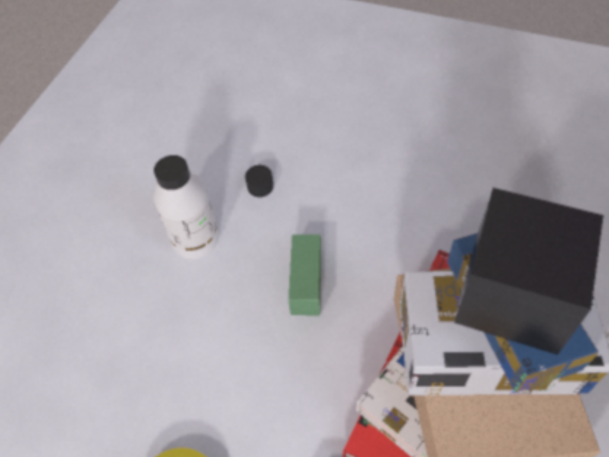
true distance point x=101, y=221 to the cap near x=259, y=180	17.1 centimeters.
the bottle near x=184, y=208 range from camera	55.8 centimeters.
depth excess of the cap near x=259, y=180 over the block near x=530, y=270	31.7 centimeters.
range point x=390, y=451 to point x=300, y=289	15.4 centimeters.
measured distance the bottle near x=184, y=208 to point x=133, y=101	25.5 centimeters.
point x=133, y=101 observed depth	75.0 centimeters.
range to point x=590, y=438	42.7 centimeters.
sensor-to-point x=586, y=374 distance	41.1 centimeters.
